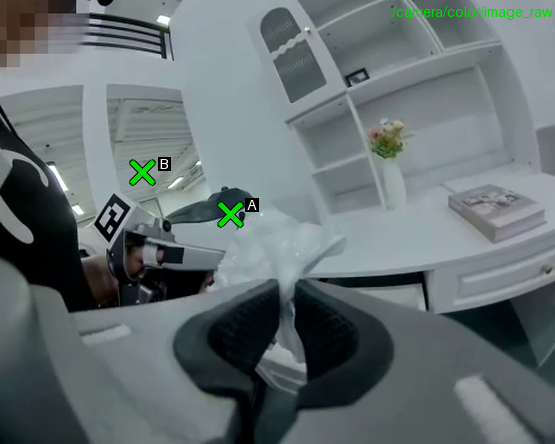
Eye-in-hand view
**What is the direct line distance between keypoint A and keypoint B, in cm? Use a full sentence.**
The 3D distance between keypoint A and keypoint B comes to 432.6 centimetres.

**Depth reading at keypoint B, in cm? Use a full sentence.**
From the viewpoint of this photo, keypoint B is 356.4 centimetres away.

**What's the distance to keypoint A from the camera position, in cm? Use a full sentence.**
Looking through the camera, keypoint A is about 86.9 centimetres away.

